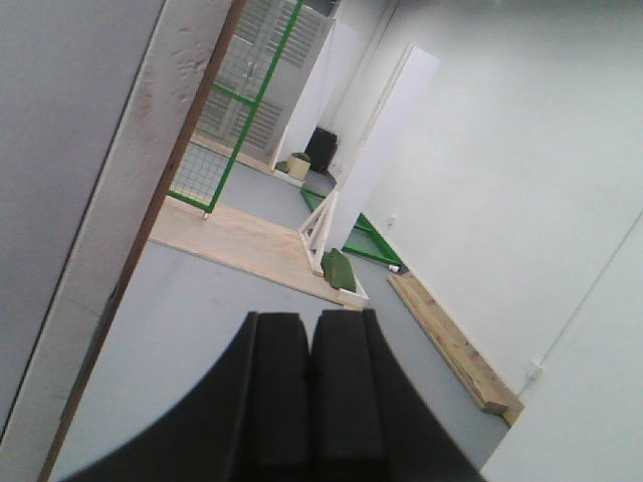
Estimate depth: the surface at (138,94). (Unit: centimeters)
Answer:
29.0 cm
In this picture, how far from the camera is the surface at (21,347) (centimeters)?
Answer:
33.7 cm
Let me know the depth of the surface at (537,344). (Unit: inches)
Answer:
110.1 in
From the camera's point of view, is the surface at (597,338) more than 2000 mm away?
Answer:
no
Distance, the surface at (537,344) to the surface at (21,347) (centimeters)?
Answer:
292.5 cm
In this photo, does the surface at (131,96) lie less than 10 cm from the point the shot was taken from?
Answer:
no
